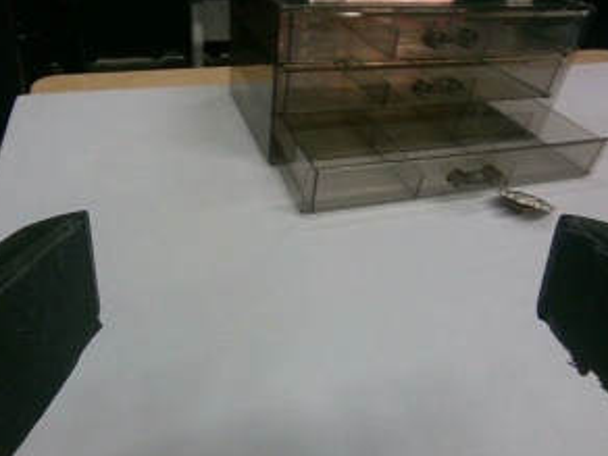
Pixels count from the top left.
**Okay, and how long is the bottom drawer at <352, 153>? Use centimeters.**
23.0 centimeters

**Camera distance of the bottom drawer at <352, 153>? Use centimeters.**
33.4 centimeters

